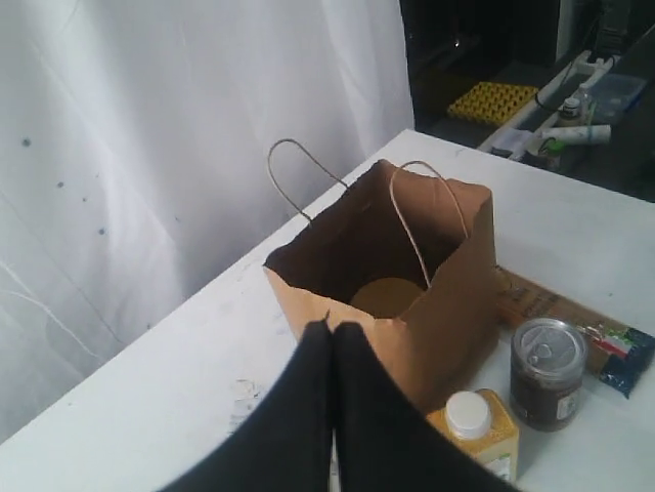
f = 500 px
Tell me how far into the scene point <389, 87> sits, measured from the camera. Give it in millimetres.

It's roughly 1119 millimetres from the lens.

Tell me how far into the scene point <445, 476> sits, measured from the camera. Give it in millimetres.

It's roughly 62 millimetres from the lens.

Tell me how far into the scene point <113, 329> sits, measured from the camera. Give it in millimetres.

It's roughly 910 millimetres from the lens.

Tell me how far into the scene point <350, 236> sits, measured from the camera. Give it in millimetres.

It's roughly 634 millimetres from the lens.

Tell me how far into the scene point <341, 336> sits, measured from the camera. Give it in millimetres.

It's roughly 106 millimetres from the lens.

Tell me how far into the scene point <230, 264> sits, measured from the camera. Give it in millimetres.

It's roughly 1027 millimetres from the lens.

